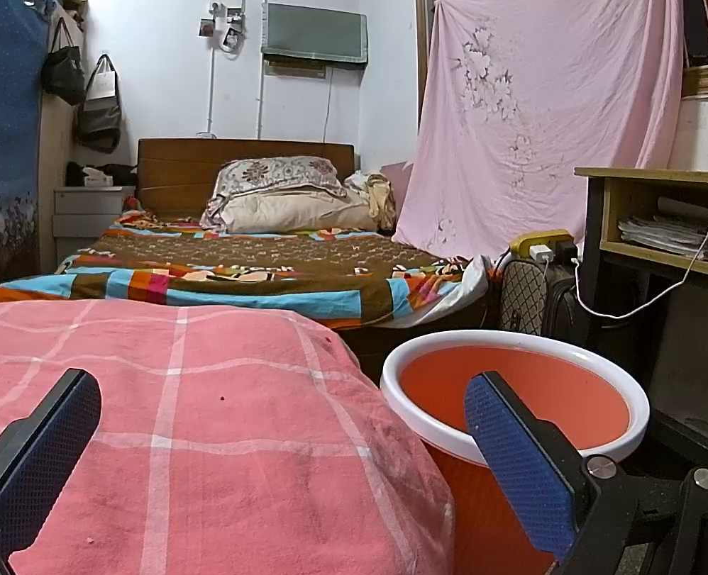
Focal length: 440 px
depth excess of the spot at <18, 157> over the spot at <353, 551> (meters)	1.2
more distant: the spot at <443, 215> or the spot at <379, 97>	spot at <379, 97>
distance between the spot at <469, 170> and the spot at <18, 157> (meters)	1.9
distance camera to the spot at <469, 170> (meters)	1.7
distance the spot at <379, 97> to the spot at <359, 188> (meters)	0.6
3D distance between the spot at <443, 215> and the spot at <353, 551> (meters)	1.8
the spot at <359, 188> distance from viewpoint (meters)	2.5
